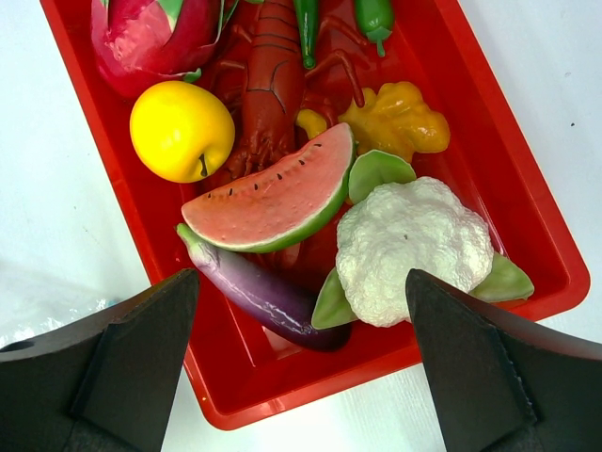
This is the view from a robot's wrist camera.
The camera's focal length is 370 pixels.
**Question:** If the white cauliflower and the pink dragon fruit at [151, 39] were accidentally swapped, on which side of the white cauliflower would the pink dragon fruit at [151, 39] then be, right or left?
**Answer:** right

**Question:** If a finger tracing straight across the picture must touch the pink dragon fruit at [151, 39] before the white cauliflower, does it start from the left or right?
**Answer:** left

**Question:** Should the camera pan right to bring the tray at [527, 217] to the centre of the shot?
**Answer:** yes

